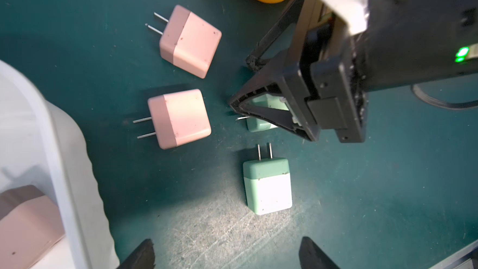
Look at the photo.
Do you know how far the fingertips are from the white bin seen at (60, 158)? Use a full sentence.
=> The gap from the gripper tips to the white bin seen at (60, 158) is around 3.7 inches.
